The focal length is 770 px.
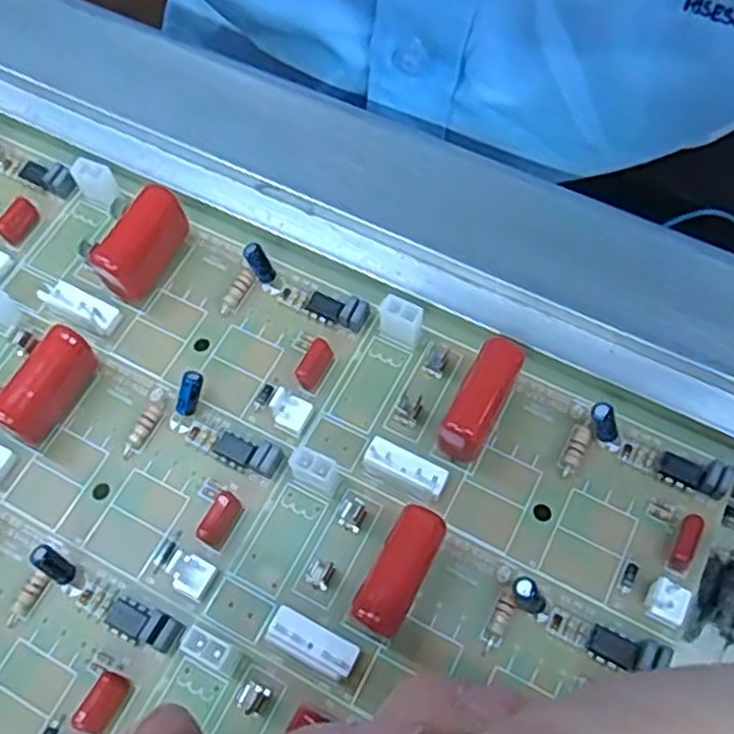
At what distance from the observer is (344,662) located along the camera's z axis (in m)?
0.163

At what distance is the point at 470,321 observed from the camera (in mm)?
196

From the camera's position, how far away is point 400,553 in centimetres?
15.8

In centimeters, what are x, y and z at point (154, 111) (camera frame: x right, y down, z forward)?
(-6.1, -7.3, 22.0)

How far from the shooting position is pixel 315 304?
200 millimetres

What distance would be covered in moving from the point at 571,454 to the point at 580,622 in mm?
38

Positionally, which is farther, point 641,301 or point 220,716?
point 641,301

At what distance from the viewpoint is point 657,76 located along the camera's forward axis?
20.5 cm

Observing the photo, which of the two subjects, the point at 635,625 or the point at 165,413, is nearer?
the point at 635,625

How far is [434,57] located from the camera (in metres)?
0.233

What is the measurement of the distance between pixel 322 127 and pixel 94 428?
10.1 centimetres

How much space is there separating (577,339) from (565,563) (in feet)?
0.179

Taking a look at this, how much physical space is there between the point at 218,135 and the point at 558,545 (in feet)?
0.465

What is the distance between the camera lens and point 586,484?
0.591 ft

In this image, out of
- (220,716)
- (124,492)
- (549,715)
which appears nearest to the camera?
(549,715)

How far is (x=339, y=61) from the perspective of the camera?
248mm

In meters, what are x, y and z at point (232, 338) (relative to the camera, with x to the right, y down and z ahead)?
(-0.035, -0.008, 0.200)

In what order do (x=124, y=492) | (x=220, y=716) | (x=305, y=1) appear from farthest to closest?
(x=305, y=1) → (x=124, y=492) → (x=220, y=716)

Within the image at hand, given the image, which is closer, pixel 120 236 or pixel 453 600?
pixel 453 600

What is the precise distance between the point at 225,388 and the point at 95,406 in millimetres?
33

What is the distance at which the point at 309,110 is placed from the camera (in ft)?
0.706

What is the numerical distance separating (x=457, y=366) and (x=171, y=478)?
0.076m

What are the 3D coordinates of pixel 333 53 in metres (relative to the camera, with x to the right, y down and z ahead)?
(-0.011, -0.100, 0.245)
